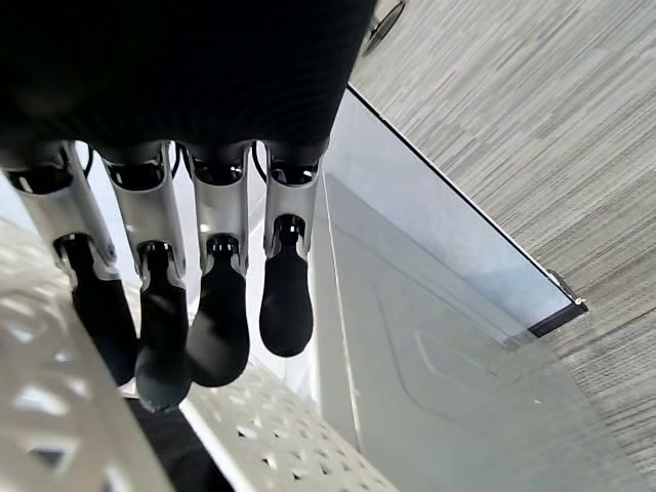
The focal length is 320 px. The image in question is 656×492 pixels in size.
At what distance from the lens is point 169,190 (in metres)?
0.092

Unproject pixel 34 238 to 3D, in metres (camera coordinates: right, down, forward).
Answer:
(-0.154, -0.013, 0.179)

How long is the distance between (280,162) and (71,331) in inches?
2.86

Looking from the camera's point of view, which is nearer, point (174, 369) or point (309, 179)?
point (174, 369)

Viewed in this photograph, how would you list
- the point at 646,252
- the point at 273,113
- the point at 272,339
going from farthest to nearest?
the point at 646,252, the point at 272,339, the point at 273,113

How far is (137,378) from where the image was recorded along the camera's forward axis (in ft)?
0.227

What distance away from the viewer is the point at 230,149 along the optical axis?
7.7 cm

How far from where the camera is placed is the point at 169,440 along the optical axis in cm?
7.9

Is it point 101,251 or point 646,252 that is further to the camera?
point 646,252

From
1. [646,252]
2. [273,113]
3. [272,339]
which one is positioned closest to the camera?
[273,113]

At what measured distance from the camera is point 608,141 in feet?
2.440

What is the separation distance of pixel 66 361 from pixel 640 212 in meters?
0.959

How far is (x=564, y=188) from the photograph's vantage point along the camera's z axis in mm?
780

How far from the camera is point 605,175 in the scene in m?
0.729

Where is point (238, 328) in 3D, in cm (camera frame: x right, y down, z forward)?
(-1.9, 1.7, 8.2)

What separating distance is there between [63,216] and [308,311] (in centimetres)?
7.1

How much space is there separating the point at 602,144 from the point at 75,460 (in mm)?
1043

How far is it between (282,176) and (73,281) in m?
0.069

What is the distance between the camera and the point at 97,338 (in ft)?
0.263

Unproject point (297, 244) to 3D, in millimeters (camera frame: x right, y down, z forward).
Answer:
(-5, -6, 107)

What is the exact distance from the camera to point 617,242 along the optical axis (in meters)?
0.683

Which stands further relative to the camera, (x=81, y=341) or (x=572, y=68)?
(x=572, y=68)

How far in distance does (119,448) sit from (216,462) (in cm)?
3.7
